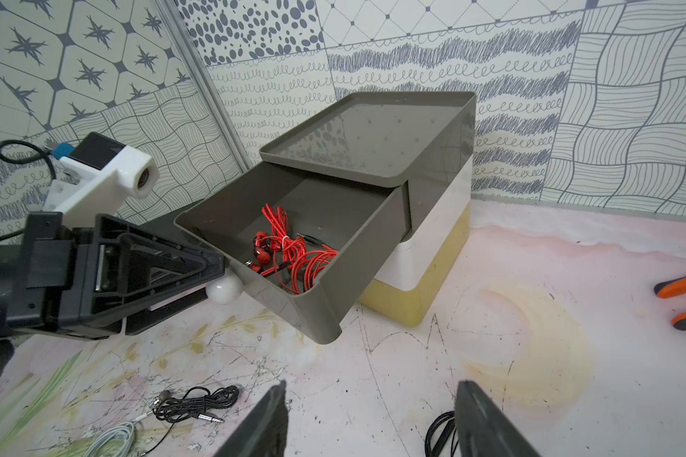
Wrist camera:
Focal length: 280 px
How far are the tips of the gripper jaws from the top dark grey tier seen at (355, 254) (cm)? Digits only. 12.1
